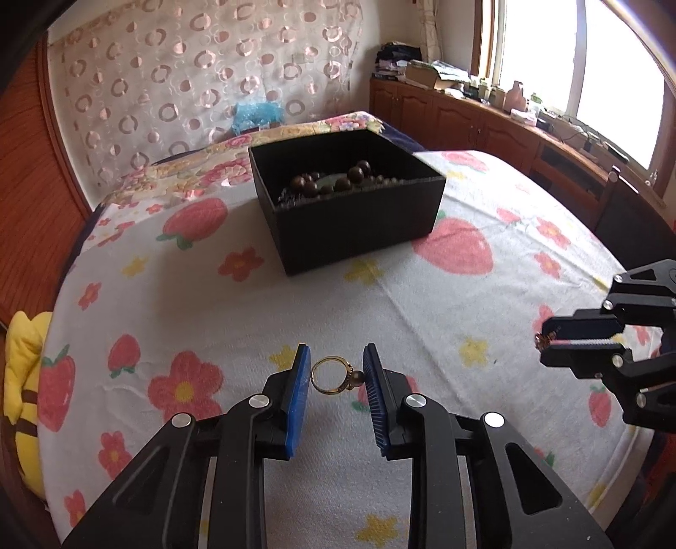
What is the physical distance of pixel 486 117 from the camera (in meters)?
1.016

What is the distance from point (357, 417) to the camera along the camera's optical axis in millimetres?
121

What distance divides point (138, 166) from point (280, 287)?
6.848 ft

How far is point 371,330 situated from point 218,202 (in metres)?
0.211

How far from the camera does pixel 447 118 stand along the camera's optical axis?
49.68 inches

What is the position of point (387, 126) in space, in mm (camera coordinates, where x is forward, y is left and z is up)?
(1172, -263, 853)

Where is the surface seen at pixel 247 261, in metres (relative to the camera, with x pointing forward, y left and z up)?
(0.191, 0.069, 0.020)

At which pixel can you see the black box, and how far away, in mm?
(350, 223), 165 mm

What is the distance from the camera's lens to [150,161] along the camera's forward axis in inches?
54.94

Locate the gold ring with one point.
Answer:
(333, 375)

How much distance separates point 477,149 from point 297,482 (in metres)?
1.621

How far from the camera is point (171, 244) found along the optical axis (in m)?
0.209

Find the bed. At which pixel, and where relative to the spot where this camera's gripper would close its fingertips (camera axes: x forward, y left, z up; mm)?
[422,304], offset (35, -56, 23)

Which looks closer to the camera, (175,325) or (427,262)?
(175,325)

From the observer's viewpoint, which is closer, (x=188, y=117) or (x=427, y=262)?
(x=427, y=262)

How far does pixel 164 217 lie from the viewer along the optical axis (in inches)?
9.43

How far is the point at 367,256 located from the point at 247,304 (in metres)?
0.094

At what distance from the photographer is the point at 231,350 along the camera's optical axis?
145mm

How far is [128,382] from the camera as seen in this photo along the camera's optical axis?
0.123 m

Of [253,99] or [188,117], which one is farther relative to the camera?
[253,99]
